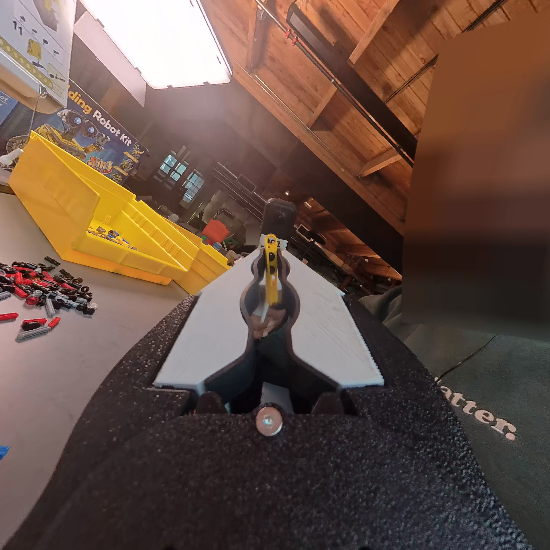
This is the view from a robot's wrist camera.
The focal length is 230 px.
How far away from the viewer does the green sleeve near 491,387 sit (cm)? Return JSON. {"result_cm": 22.0}
How far away from the viewer does pixel 305,178 sit (cm)? Return JSON. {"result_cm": 416.0}
How far away from the viewer does pixel 518,432 sit (cm)? Return JSON. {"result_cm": 18.7}
How far away from the viewer does the table near 74,357 sit (cm)? Return JSON. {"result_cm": 19.3}
How far away from the viewer does the yellow beam near 271,267 sit (cm)? Return JSON. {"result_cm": 14.2}
How far away from the viewer does pixel 1,455 sit (cm)? Return JSON. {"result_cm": 9.5}
For this image, is pixel 83,368 less than 10 centimetres away from the camera? Return JSON. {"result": false}
